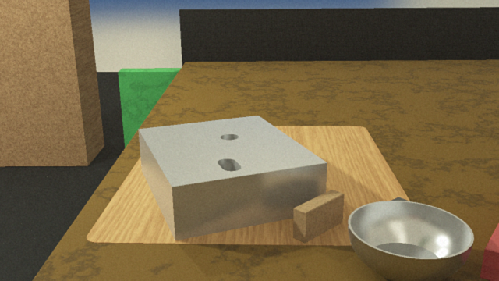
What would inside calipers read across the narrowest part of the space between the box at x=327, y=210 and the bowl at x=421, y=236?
4 cm.
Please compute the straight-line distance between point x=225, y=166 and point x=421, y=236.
23 cm.
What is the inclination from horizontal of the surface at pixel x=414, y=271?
76°.
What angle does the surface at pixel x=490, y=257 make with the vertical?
0°.
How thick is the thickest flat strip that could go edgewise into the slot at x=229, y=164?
2 cm.
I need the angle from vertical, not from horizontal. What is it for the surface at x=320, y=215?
0°.
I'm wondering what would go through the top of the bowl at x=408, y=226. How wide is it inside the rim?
11 cm.
